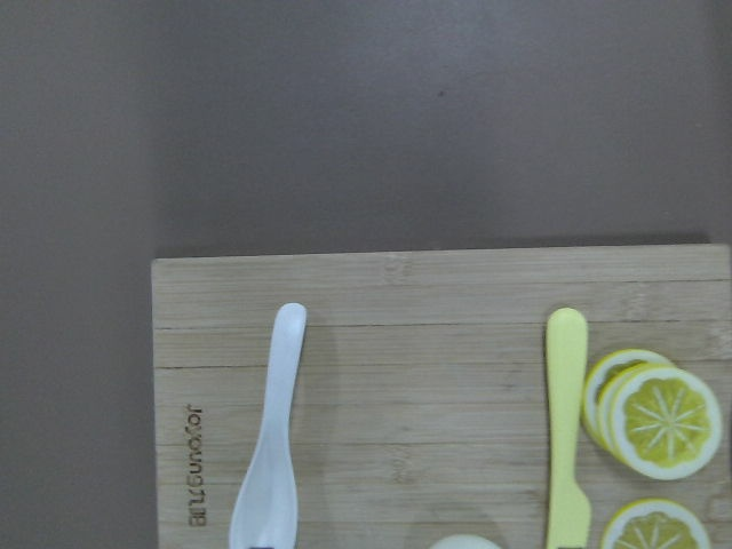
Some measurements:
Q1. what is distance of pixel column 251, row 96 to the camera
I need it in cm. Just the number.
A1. 32

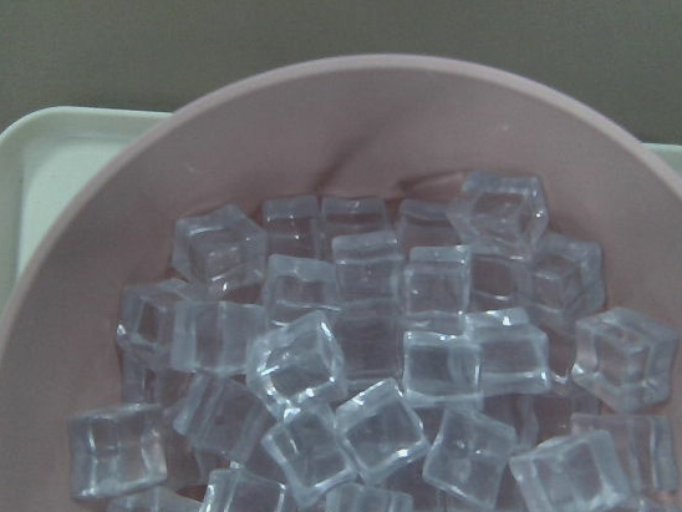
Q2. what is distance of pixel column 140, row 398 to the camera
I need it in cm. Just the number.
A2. 18

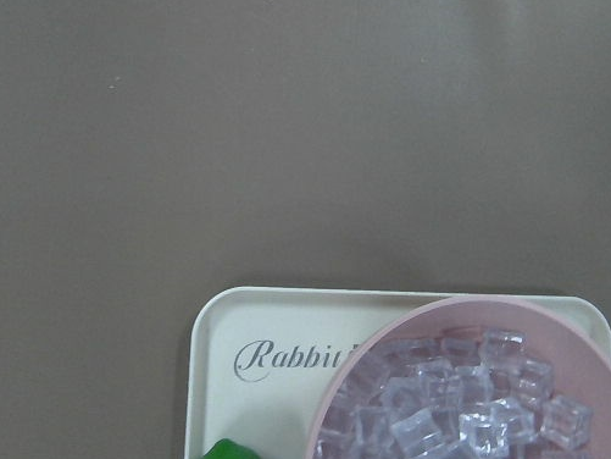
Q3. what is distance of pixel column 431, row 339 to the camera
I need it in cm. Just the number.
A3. 37

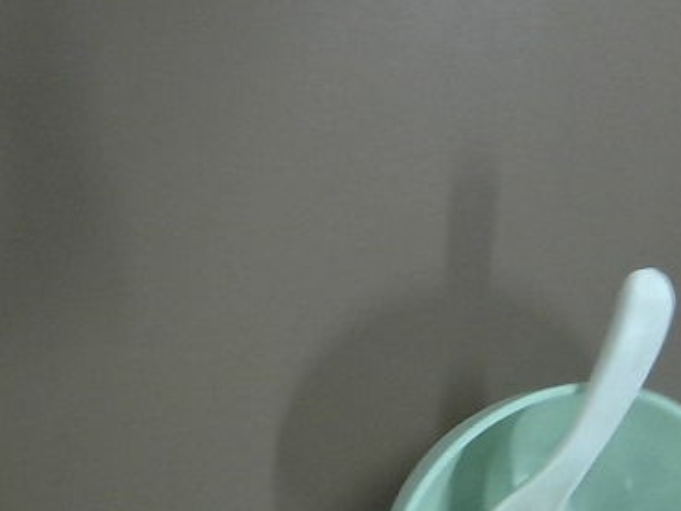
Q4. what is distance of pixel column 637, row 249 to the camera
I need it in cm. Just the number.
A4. 34

